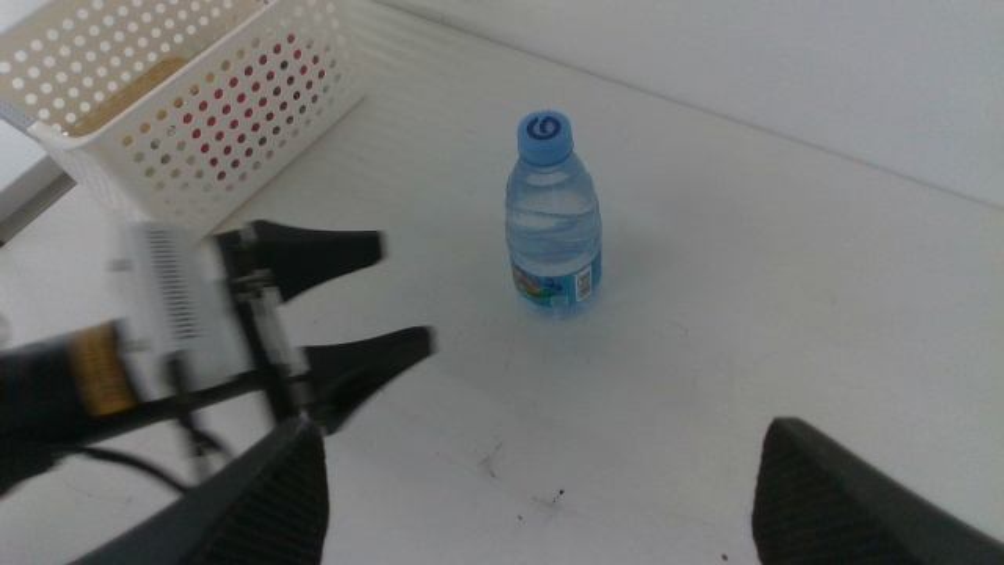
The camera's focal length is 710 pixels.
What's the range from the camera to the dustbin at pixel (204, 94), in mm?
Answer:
531
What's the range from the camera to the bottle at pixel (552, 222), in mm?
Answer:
445
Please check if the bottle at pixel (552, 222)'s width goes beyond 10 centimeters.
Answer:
No.
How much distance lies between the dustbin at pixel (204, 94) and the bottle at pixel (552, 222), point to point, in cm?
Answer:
28.5
